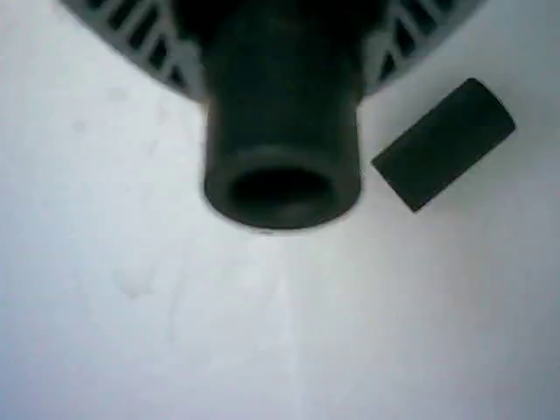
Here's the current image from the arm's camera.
**depth of the spot at [451, 211]**
24.7 cm

**Let me know the depth of the spot at [484, 365].**
22.2 cm

**What is the Euclidean distance between the spot at [1, 290] and the spot at [451, 211]?**
29.0 cm

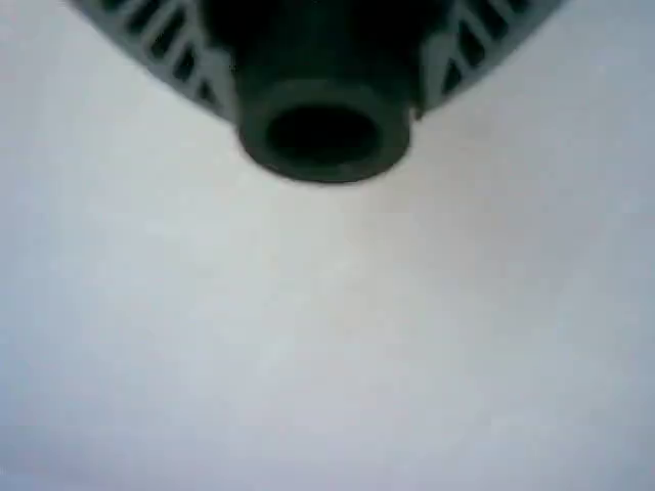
**depth of the black sleeve seen at [322, 127]**
8.8 cm

**Let me know the depth of the spot at [340, 57].**
6.9 cm

**What is the Euclidean distance between the spot at [340, 57] and the spot at [333, 55]?**
0.1 cm

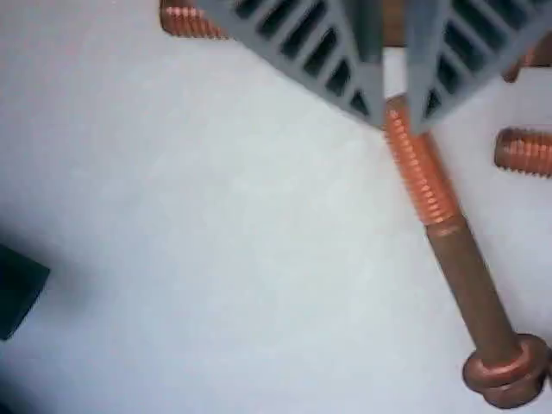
**depth of the spot at [549, 279]**
16.8 cm

**Let me know the depth of the spot at [3, 354].**
17.3 cm

**What is the Euclidean distance between the spot at [3, 354] and the spot at [549, 279]?**
24.2 cm

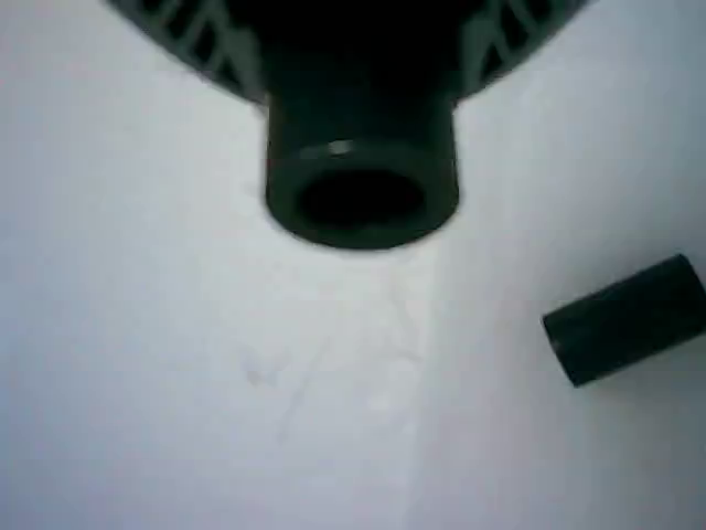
**depth of the spot at [170, 363]**
25.3 cm

**Let me know the depth of the spot at [223, 493].**
25.1 cm

**What is the Euclidean distance between the spot at [221, 426] and the spot at [637, 189]?**
26.6 cm

